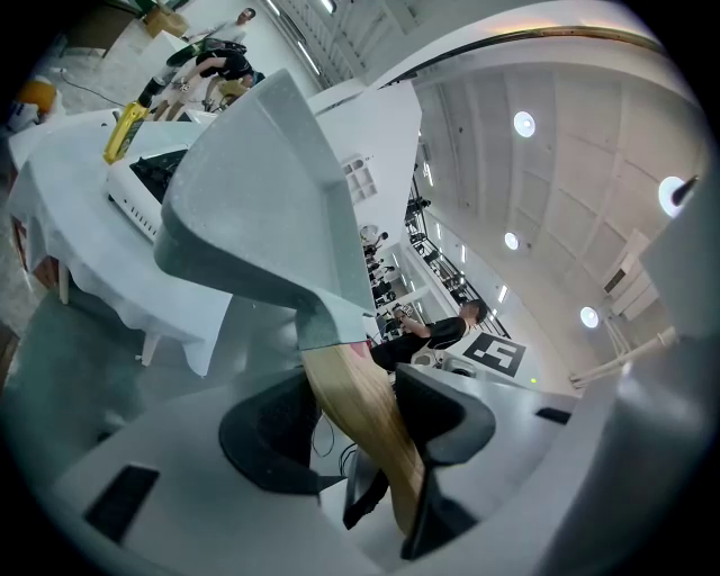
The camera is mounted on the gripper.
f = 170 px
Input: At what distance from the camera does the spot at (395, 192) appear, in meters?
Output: 4.128m
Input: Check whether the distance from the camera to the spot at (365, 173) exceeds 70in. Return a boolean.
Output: true
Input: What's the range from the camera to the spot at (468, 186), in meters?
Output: 5.544m
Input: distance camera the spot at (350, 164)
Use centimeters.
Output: 324.2cm
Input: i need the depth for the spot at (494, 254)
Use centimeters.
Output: 504.4cm
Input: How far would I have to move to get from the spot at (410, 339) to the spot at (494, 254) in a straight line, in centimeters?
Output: 599.5cm
